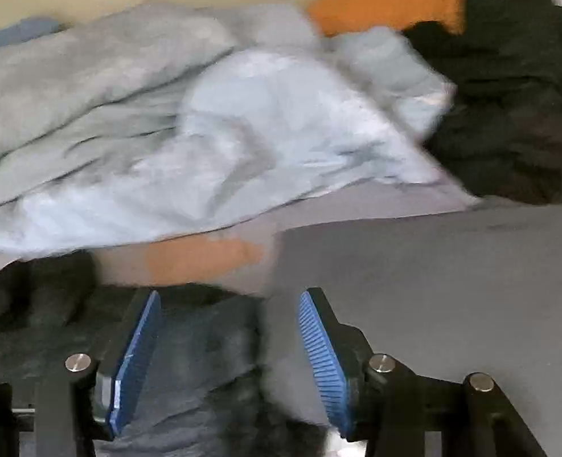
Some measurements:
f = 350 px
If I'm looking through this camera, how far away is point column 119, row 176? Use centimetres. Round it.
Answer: The depth is 42 centimetres.
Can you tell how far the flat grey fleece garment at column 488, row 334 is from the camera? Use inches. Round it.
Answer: Estimated at 6 inches.
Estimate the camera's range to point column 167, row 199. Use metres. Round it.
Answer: Its depth is about 0.42 metres.
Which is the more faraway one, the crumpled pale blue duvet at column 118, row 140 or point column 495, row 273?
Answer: The crumpled pale blue duvet at column 118, row 140, by depth.
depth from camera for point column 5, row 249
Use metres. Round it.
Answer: Depth: 0.41 metres.
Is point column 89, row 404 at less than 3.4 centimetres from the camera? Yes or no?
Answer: No
